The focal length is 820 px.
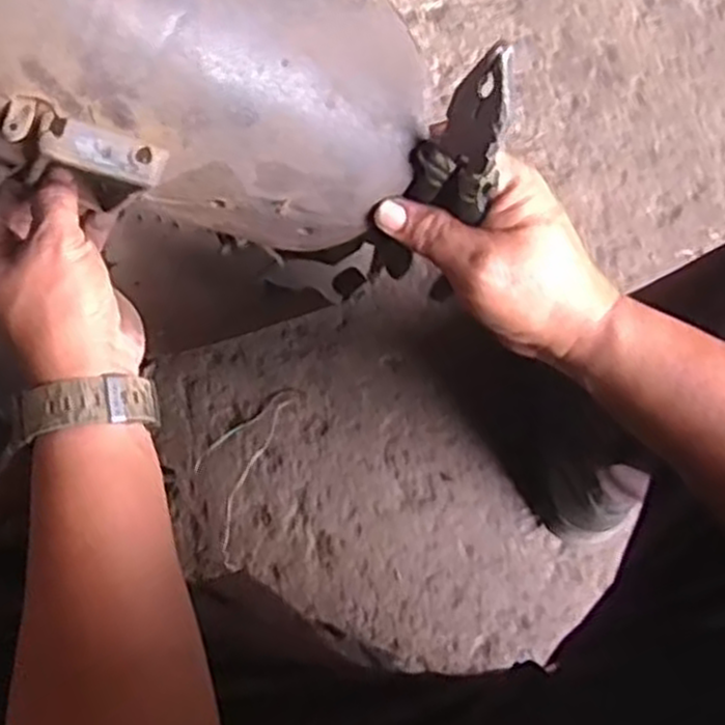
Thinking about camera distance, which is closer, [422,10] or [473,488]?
[473,488]

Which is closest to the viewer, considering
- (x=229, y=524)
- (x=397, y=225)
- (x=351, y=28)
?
(x=351, y=28)

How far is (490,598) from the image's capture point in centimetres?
86.8

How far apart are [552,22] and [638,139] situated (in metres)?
0.178

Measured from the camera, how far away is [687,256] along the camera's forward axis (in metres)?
0.938

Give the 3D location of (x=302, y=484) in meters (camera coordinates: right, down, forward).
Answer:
(-0.066, 0.123, 0.871)

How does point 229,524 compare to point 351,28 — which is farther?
point 229,524

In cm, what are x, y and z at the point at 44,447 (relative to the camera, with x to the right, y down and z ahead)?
(-15.6, 4.0, 39.6)

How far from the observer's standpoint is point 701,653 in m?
0.486

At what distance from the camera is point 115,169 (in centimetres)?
36.5

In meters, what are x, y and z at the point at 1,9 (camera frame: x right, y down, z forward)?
(-0.148, -0.144, 0.314)

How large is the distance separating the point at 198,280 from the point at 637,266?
1.602ft

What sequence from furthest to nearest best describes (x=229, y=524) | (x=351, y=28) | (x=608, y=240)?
(x=608, y=240) > (x=229, y=524) > (x=351, y=28)

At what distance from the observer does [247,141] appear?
0.375 m

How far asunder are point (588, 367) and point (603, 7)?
0.736 m

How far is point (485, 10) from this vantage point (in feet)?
3.186

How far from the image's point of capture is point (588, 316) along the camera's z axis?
41.7cm

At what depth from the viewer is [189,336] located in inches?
34.45

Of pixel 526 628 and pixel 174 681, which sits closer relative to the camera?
pixel 174 681

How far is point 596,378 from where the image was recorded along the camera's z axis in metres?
0.423

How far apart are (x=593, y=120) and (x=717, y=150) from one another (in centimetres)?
14.6

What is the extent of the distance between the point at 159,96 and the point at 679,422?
0.951ft

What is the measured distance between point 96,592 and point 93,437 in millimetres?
71
